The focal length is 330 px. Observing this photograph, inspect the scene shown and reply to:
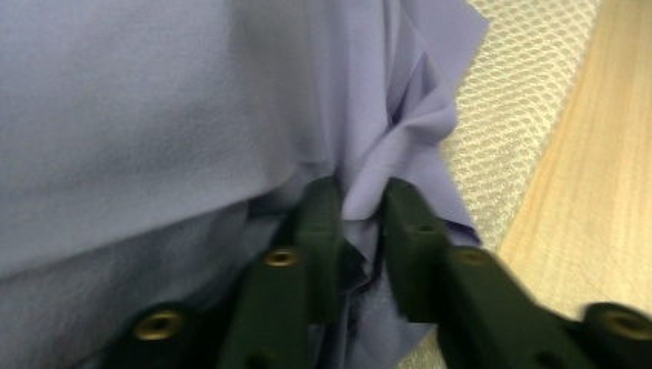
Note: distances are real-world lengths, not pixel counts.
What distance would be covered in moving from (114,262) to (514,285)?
0.083 metres

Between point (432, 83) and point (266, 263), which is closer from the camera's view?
point (266, 263)

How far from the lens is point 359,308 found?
0.096 meters

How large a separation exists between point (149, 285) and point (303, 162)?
0.051m

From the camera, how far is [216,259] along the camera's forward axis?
82 mm

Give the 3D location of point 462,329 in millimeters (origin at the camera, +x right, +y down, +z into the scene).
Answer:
(25, 26, 60)

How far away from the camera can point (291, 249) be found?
7.3 cm

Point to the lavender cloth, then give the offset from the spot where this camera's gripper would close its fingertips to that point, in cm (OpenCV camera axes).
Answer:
(154, 116), offset (-4.9, -2.3, -3.7)

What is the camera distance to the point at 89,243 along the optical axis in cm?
7.2

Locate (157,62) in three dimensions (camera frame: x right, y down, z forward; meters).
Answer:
(-0.039, -0.029, 0.078)

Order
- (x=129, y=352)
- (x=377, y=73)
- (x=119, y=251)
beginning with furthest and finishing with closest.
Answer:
(x=377, y=73)
(x=119, y=251)
(x=129, y=352)

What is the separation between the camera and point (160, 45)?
3.07 inches

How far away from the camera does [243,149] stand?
85 mm

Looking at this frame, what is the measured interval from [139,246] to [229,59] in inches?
1.92

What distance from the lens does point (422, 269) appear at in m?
0.075

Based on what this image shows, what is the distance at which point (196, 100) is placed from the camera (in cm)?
7.8

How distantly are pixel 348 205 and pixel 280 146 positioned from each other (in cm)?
2.5

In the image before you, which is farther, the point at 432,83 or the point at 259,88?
the point at 432,83
